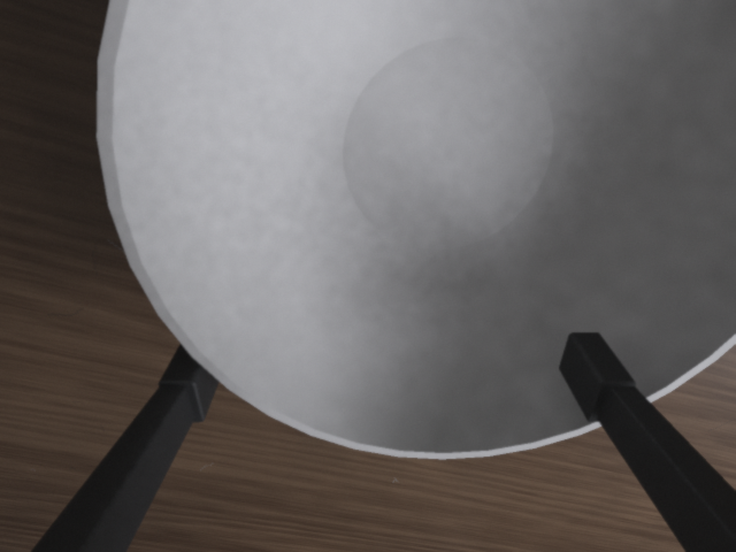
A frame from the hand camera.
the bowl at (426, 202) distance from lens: 156 mm
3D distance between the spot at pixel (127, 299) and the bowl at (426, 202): 123 mm
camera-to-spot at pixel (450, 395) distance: 159 mm
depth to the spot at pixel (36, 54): 132 mm
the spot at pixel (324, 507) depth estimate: 250 mm
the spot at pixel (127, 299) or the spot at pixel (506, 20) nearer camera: the spot at pixel (506, 20)
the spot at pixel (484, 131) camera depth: 145 mm
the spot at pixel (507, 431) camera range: 149 mm
